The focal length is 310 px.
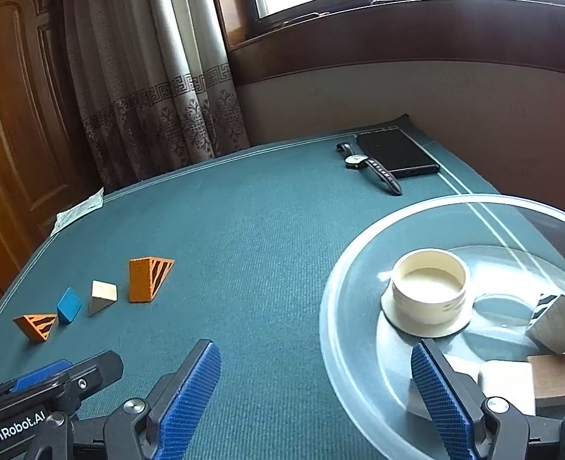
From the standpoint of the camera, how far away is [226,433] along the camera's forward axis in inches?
5.72

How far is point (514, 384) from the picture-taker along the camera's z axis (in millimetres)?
100

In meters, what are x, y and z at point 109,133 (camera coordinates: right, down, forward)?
(-0.572, -0.326, 0.868)

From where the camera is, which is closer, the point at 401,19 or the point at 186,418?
the point at 186,418

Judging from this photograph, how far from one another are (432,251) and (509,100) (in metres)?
0.382

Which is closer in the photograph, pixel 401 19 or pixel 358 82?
pixel 401 19

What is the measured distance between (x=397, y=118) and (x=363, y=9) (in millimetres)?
223

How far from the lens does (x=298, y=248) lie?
0.276 metres

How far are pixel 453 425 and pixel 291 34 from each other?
693 mm

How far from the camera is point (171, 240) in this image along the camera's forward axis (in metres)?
0.353

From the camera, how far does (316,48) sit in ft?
1.809

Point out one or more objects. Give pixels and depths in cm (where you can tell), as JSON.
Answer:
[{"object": "black phone", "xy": [397, 153], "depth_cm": 38.0}, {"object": "wristwatch", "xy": [365, 161], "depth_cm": 35.8}, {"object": "windowsill", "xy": [466, 12]}, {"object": "green-covered bench", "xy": [265, 218], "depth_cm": 33.4}]

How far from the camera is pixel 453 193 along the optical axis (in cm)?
28.8

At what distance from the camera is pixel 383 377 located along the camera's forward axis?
0.150 m

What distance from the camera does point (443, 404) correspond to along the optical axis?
0.073 metres

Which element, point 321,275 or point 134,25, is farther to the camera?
point 134,25

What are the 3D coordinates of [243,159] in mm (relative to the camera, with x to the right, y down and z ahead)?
(-70, -124, 530)

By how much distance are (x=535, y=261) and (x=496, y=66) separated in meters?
0.357
